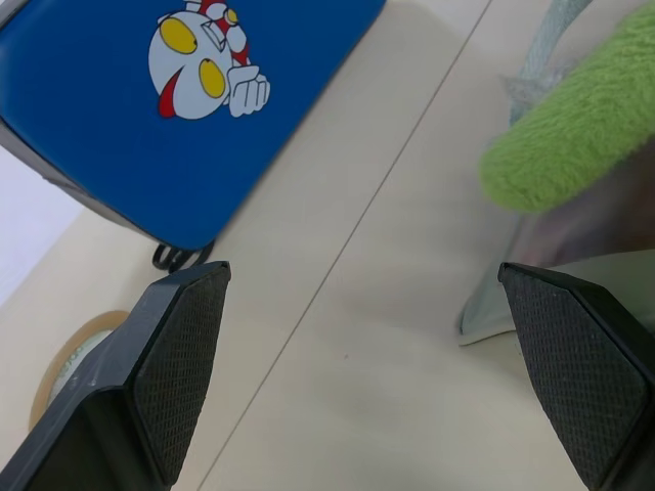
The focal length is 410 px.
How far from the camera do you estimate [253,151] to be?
32.4 cm

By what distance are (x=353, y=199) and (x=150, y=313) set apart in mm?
230

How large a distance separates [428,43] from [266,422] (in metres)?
0.32

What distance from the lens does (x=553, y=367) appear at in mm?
80

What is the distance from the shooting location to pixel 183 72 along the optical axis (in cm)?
26.4

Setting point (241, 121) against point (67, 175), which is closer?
point (67, 175)

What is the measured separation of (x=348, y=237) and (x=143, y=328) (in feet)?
0.70

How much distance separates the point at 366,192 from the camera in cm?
28.7

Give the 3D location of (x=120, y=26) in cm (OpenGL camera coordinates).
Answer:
(-12.1, 12.9, -23.2)

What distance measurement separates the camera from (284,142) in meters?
0.35

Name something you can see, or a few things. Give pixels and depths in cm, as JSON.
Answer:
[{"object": "green plush keychain", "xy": [573, 127], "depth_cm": 7.8}]

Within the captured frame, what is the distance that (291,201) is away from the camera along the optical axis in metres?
0.32

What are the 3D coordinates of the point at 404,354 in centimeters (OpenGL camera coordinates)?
(4.1, -5.7, -21.4)

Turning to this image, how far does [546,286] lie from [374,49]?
1.136 feet

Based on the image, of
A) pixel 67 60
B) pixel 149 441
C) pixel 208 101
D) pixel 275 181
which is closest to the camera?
pixel 149 441

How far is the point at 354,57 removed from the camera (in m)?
0.38

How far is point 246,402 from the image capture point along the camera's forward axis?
245 mm

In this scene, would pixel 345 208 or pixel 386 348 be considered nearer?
pixel 386 348
